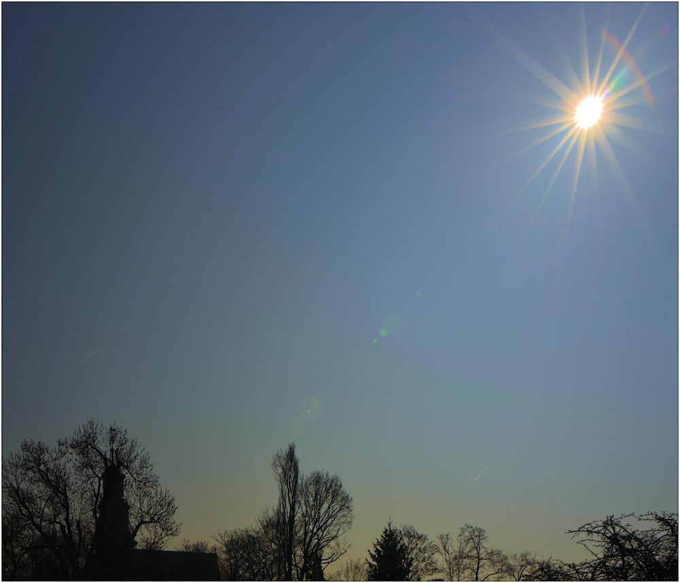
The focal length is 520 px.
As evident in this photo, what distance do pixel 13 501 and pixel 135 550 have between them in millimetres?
8649

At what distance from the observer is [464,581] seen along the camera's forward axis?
5334 cm

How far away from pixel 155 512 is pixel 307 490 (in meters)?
14.6

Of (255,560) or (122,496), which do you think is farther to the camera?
(255,560)

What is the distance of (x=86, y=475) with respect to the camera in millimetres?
26047

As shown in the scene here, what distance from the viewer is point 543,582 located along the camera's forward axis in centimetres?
703

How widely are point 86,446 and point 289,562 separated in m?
17.7

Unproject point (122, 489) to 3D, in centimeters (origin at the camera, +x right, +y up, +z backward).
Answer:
(-1150, -1046, -2730)

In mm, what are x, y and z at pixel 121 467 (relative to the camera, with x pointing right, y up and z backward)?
(-11500, -9282, -27219)

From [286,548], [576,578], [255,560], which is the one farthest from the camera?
[255,560]

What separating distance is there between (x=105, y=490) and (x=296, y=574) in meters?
17.7

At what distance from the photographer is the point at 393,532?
38.2 metres

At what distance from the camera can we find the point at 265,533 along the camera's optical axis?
39.1m

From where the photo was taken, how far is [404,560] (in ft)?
121

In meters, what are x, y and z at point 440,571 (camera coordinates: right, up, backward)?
(10.75, -29.78, -55.06)

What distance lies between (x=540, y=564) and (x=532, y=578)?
1.53 feet

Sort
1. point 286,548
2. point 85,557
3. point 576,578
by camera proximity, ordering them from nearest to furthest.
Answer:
point 576,578 < point 85,557 < point 286,548

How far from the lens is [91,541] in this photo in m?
26.4

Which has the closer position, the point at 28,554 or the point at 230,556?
the point at 28,554

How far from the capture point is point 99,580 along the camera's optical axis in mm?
24609

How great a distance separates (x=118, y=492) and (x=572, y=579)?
84.6 ft

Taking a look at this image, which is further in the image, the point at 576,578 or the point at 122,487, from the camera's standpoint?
the point at 122,487

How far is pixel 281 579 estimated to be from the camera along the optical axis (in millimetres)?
36719
